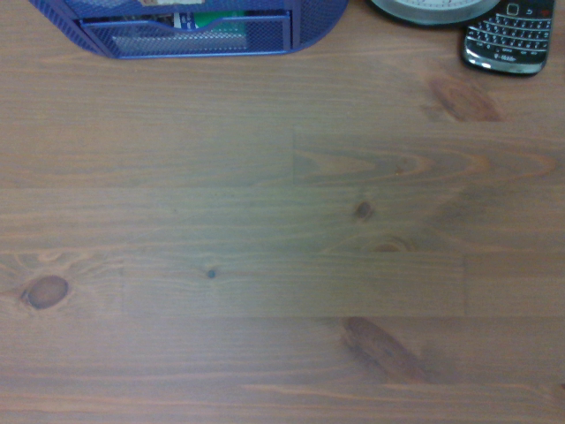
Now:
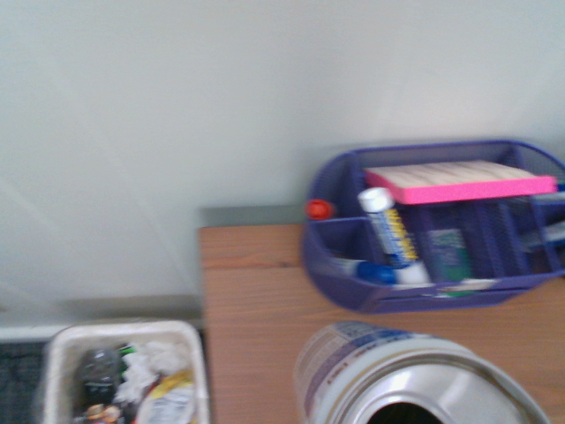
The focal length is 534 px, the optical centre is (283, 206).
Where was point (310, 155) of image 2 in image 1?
out of view
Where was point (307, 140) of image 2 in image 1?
out of view
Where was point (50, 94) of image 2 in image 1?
out of view
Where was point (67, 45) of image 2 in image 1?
out of view
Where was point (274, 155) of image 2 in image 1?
out of view
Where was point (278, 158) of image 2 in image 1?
out of view
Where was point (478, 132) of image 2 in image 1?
out of view
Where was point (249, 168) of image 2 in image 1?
out of view
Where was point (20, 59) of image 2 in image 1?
out of view
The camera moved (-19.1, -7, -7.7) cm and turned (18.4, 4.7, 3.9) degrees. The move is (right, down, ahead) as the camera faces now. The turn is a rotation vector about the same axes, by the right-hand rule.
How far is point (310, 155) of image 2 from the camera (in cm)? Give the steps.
In image 1: out of view, so can't triangulate
Estimated depth ≈ 53.7 cm
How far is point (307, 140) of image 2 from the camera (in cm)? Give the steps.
In image 1: out of view, so can't triangulate
Estimated depth ≈ 51.2 cm
